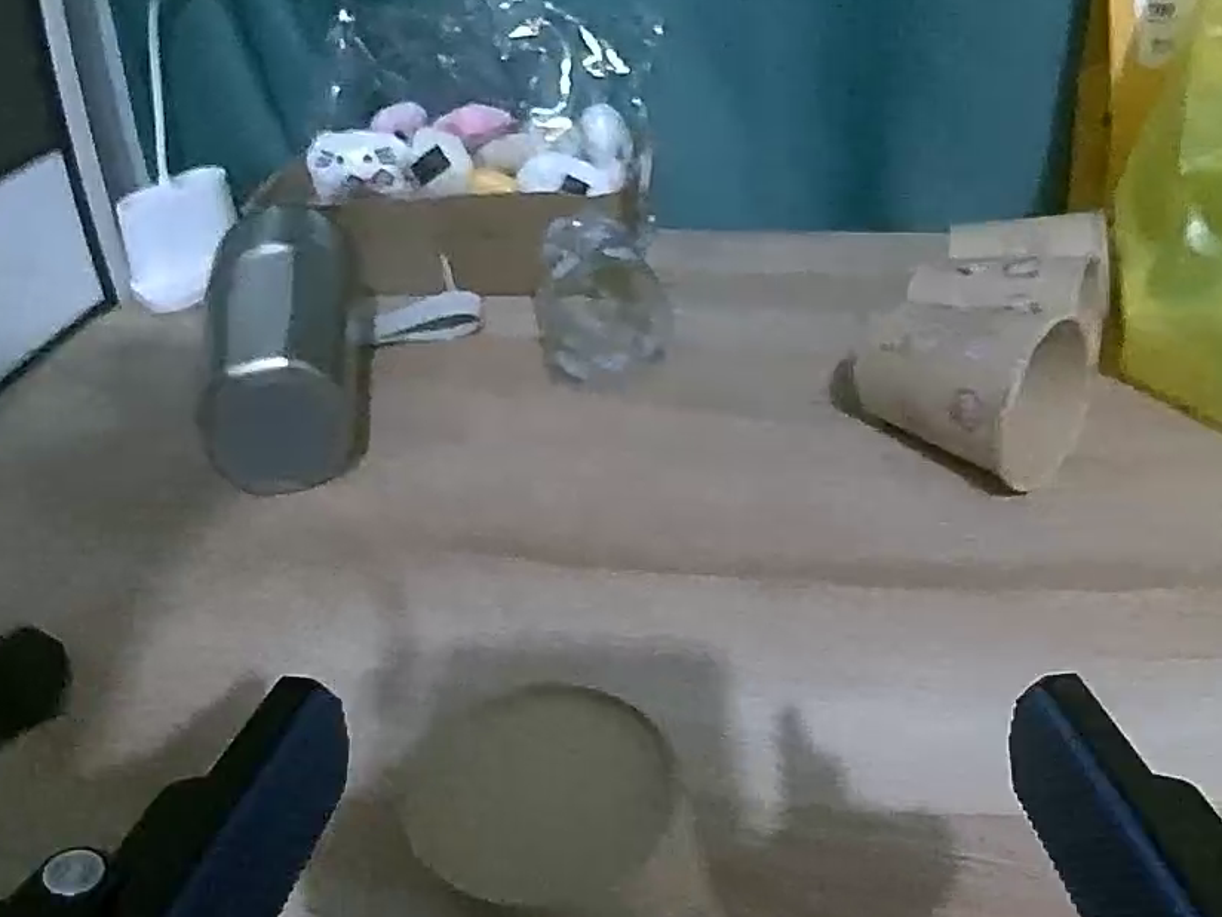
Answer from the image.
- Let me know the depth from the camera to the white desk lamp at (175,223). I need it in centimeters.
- In this image, the depth of the white desk lamp at (175,223) is roughly 56.6 centimeters.
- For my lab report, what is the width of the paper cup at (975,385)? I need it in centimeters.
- The real-world width of the paper cup at (975,385) is close to 5.9 centimeters.
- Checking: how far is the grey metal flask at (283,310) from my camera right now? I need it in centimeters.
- The z-distance from the camera to the grey metal flask at (283,310) is 37.1 centimeters.
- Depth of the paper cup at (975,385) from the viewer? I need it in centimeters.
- Seen from the camera, the paper cup at (975,385) lies at a depth of 32.8 centimeters.
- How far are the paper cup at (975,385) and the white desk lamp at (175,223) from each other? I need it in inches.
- Measured in 3D, the distance from the paper cup at (975,385) to the white desk lamp at (175,223) is 21.1 inches.
